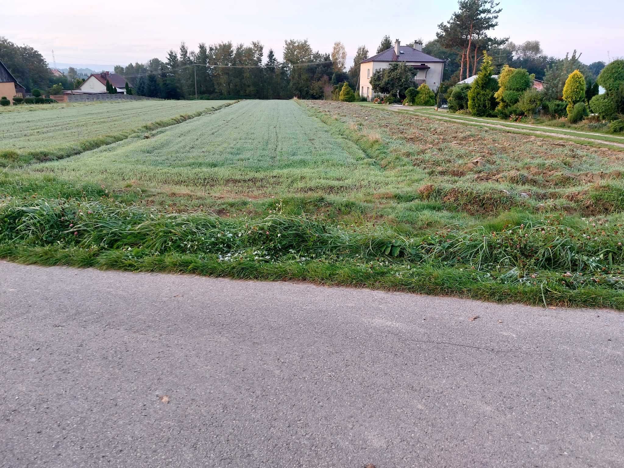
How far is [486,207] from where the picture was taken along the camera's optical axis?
748 centimetres

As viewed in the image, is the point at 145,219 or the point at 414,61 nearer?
the point at 145,219

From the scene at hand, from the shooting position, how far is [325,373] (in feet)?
9.08

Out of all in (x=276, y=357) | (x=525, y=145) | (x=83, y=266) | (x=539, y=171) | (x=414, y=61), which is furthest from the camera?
(x=414, y=61)

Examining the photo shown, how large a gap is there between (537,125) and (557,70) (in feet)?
25.8

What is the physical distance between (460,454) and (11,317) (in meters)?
3.51

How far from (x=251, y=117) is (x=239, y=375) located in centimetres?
2948

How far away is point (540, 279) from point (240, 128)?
20.1 m

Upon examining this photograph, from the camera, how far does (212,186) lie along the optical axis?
8.96m

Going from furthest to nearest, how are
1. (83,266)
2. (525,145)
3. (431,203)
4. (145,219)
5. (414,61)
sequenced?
(414,61) → (525,145) → (431,203) → (145,219) → (83,266)

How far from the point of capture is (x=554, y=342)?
317cm

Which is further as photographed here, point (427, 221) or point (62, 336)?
point (427, 221)

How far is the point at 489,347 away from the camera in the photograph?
10.1ft

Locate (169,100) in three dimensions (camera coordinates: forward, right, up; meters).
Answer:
(75.88, -25.82, 24.32)

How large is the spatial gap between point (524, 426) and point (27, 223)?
5781mm

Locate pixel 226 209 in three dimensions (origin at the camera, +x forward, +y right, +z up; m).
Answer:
(7.05, -1.44, 0.42)

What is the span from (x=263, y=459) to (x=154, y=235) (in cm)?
370

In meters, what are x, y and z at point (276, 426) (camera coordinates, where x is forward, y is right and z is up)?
(2.31, -0.20, -1.06)

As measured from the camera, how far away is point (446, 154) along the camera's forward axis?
12.7 metres

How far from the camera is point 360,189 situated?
337 inches

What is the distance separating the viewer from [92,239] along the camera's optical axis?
5102 millimetres

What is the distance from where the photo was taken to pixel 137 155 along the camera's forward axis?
499 inches

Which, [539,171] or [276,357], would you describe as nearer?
[276,357]
